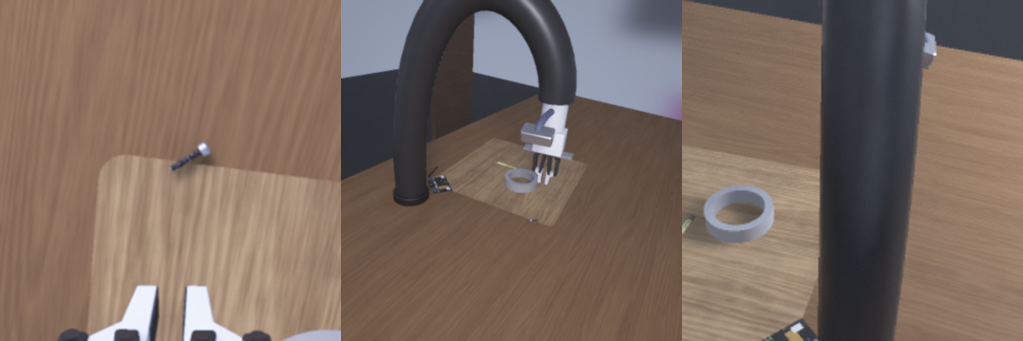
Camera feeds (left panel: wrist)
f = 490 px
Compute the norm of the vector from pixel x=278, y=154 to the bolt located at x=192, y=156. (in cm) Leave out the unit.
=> 4.6
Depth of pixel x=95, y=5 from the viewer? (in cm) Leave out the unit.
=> 23.7
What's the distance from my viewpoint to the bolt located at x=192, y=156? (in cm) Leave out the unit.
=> 25.1
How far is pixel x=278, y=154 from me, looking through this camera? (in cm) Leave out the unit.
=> 25.4
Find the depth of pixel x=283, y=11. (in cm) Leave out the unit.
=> 23.2
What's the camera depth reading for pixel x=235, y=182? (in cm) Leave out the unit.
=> 26.0
